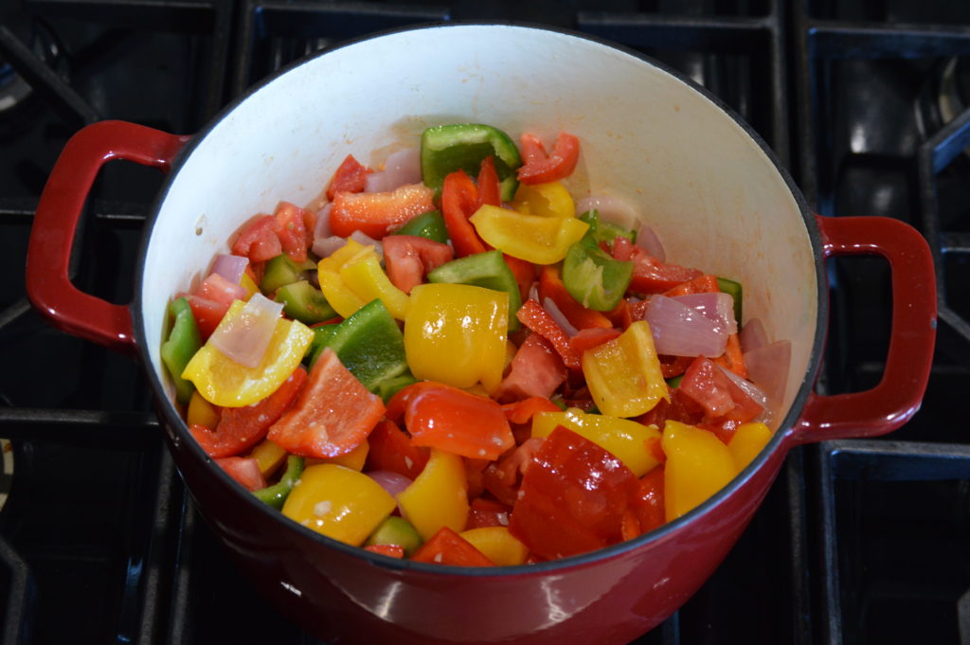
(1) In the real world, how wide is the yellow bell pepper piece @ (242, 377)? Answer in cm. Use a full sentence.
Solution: The physical width of the yellow bell pepper piece @ (242, 377) comes out to 3.0 cm.
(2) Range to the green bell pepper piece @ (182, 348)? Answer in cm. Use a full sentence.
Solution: The estimated depth of the green bell pepper piece @ (182, 348) from the camera is 49.3 cm.
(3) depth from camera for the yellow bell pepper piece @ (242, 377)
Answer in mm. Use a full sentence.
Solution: Looking through the camera, the yellow bell pepper piece @ (242, 377) is about 490 mm away.
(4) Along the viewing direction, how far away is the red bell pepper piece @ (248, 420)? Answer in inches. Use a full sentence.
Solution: The distance from the camera to the red bell pepper piece @ (248, 420) is 19.3 in.
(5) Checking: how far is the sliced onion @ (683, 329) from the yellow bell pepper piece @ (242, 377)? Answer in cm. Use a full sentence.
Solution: The segment joining the sliced onion @ (683, 329) and the yellow bell pepper piece @ (242, 377) has a length of 14.8 cm.
